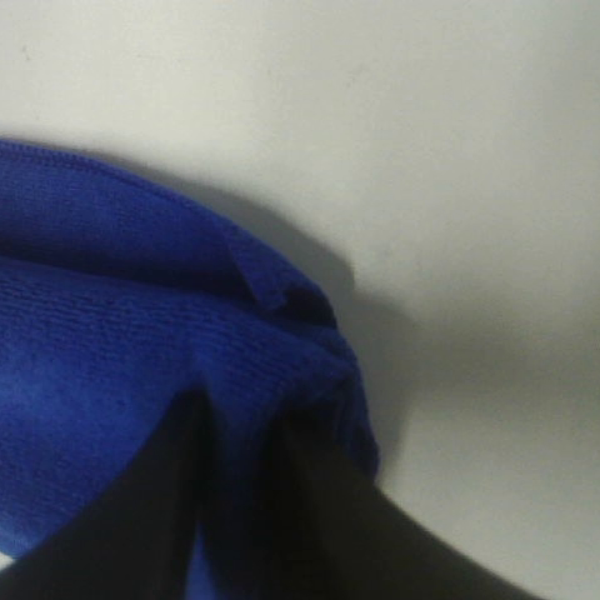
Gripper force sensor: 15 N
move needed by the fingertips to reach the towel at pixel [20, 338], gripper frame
46 mm left, 11 mm up, 23 mm forward.

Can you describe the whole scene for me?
A blue, soft-looking cloth lies folded on a plain, pale surface. Dark, blurry gripper fingers reach in from the bottom of the view and are at the cloth. The rest of the surface in view looks empty, with a soft shadow beside the cloth.

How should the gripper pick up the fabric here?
Pinch a fold of the fabric between the fingers and lift it slowly so it doesn't slip out.

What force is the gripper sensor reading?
The gripper force sensor reads 15 N.

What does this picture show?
It shows a close-up of a folded blue cloth on a pale surface, with dark gripper fingers at the bottom.

